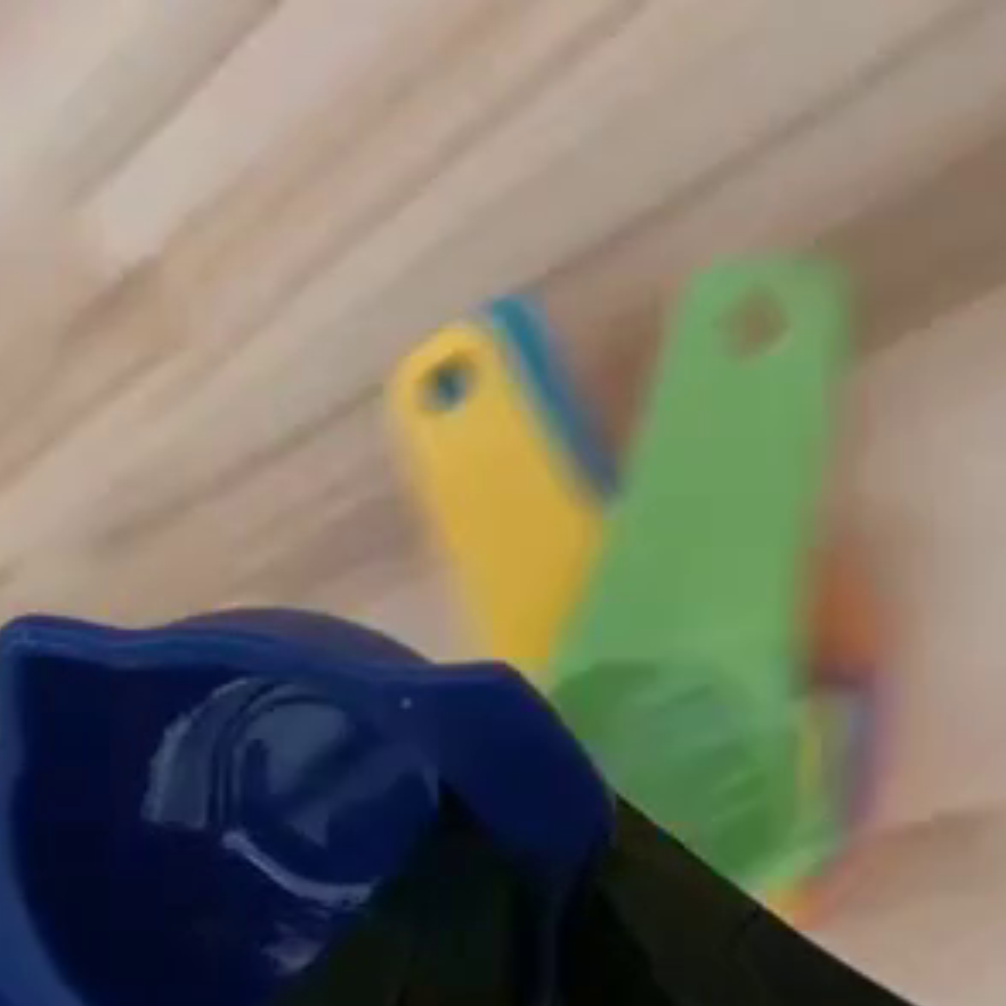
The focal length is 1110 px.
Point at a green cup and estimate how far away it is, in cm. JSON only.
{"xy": [713, 689], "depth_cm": 21.1}
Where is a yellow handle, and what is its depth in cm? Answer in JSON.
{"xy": [491, 484], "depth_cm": 22.6}
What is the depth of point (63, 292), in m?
0.334
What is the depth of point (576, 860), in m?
0.086
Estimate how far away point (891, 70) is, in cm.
22.2
